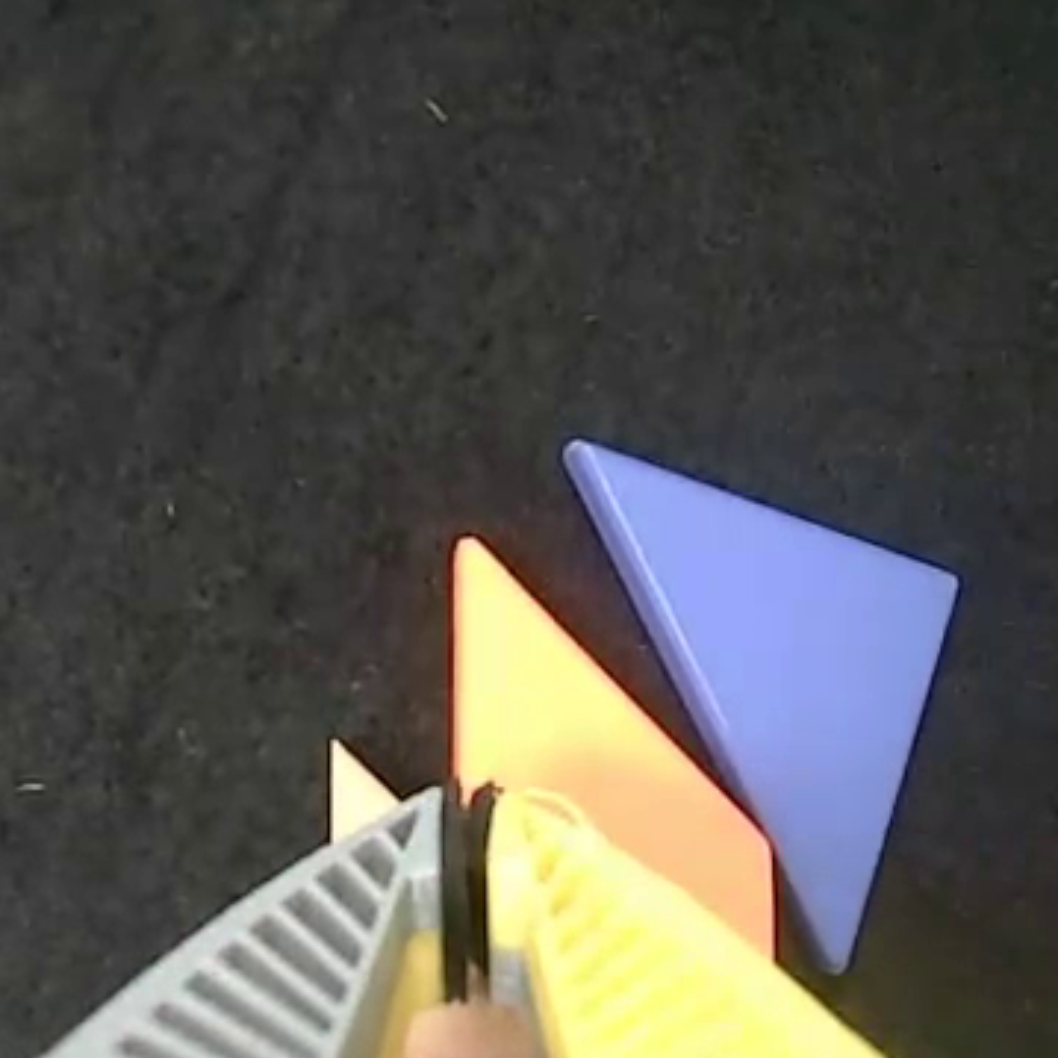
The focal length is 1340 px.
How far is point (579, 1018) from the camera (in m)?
0.10
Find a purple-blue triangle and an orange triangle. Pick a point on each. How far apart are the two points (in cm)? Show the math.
Purple-blue triangle: at (800, 632), depth: about 15.1 cm
Orange triangle: at (543, 720), depth: about 14.7 cm
Gap in the image plane: about 3.1 cm
Depth gap = 15.1 - 14.7 = 0.4 cm
Distance = sqrt(gap in the image plane^2 + depth gap^2) = sqrt(3.1^2 + 0.4^2) = 3.1 cm
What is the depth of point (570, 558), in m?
0.16
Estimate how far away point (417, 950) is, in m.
0.12
